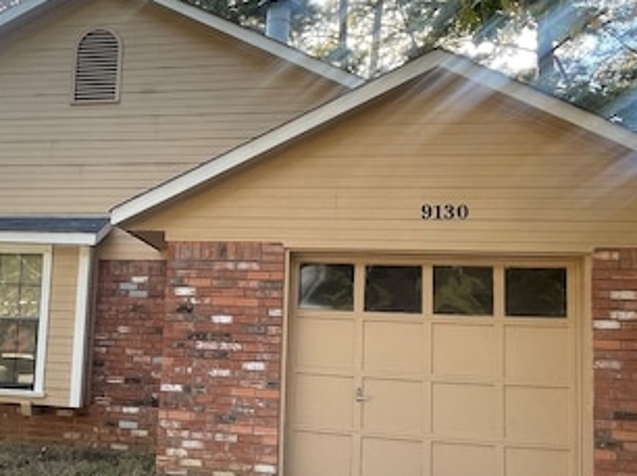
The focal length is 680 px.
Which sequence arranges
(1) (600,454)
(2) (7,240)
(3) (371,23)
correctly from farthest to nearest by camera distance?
(3) (371,23) > (2) (7,240) > (1) (600,454)

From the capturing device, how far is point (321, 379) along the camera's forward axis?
6645 mm

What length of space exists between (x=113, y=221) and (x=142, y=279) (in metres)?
1.85

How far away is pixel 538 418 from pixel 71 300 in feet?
16.8

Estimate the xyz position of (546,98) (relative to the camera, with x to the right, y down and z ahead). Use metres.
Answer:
(1.87, -1.18, 6.40)

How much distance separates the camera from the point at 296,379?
6.64 meters

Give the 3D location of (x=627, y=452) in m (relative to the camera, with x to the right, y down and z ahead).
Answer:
(2.49, 1.79, 6.17)

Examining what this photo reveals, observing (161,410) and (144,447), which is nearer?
(161,410)

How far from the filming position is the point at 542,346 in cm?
665

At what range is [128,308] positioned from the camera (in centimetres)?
815

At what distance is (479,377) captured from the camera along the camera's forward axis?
6.60 metres

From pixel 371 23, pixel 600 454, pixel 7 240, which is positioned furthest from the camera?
pixel 371 23

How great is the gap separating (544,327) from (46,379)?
5361 millimetres

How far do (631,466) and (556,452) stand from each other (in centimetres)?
58

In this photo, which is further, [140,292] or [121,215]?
[140,292]

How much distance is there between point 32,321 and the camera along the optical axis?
7769 millimetres

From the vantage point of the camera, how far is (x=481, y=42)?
12.0 metres

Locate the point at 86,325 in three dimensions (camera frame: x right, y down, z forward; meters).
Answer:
(-2.80, 1.05, 7.84)

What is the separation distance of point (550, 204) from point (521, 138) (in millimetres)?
645

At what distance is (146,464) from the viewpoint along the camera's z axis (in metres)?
6.93

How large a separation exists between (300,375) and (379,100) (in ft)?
8.81

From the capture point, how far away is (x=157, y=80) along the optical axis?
8783mm
